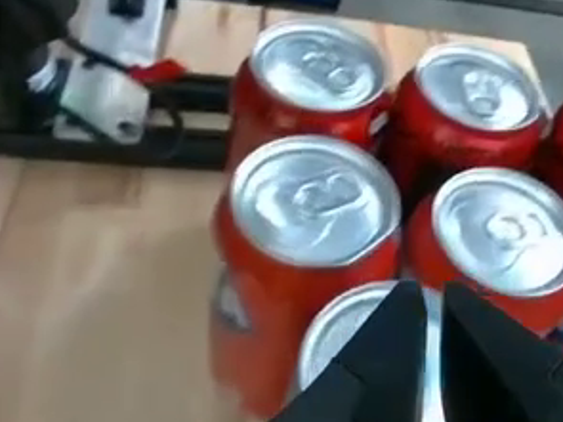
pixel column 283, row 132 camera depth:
9.4 in.
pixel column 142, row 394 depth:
13.1 in.
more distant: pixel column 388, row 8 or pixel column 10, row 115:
Pixel column 388, row 8.
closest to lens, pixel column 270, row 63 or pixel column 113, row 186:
Pixel column 270, row 63.
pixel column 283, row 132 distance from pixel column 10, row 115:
8.9 in.
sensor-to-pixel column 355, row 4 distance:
78.3 in.
